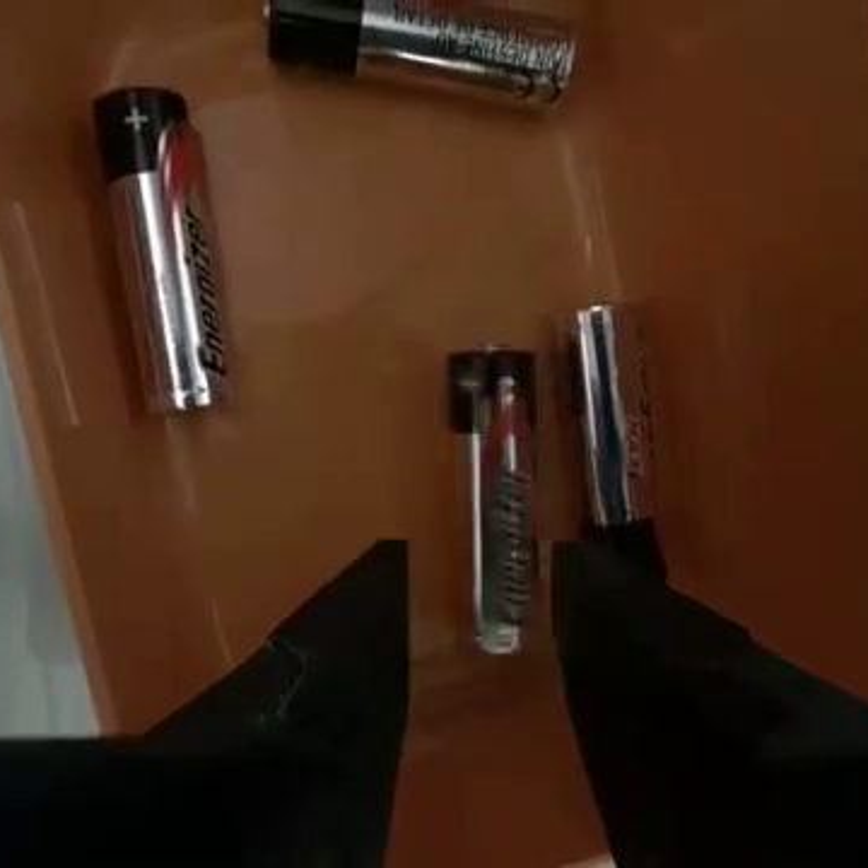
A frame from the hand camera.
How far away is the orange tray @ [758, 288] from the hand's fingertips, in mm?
56 millimetres
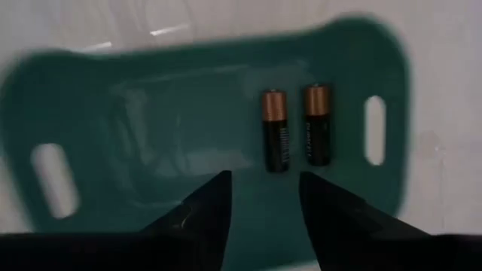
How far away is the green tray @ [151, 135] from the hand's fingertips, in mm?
81 millimetres
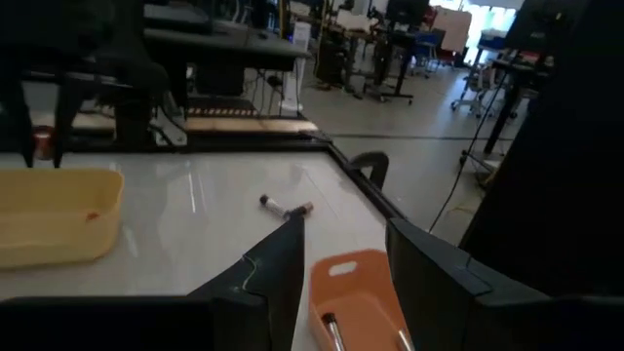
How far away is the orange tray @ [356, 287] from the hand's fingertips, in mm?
257 millimetres
